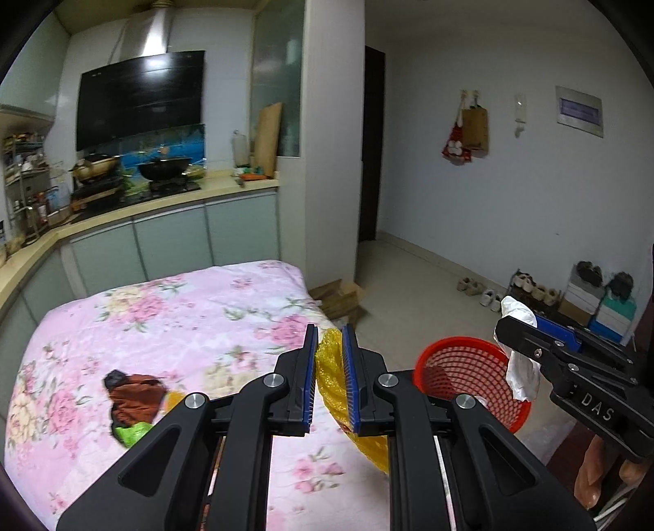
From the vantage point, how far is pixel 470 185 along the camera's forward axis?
1670mm

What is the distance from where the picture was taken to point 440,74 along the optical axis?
1.46 meters

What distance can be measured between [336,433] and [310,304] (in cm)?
25.1

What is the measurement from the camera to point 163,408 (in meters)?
0.23

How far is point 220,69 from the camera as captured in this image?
44.91 inches

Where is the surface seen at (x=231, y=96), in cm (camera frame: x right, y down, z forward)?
(-62.8, -116.5, 128.9)

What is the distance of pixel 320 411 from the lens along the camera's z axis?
0.25 metres

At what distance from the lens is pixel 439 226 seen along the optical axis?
2045 mm

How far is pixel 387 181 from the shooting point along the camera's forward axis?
2.36 metres

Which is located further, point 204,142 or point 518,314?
point 204,142

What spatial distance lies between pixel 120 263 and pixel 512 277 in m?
2.28

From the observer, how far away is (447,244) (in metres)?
2.02

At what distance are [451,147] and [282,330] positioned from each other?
1905 millimetres

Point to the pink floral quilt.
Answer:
[164,319]

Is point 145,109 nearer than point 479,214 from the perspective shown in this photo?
Yes

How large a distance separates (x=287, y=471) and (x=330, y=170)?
1080 mm

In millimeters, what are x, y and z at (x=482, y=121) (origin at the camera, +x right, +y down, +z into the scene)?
(1118, -1080, 1317)

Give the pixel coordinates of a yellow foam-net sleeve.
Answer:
(333, 382)

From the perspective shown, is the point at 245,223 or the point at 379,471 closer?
the point at 379,471
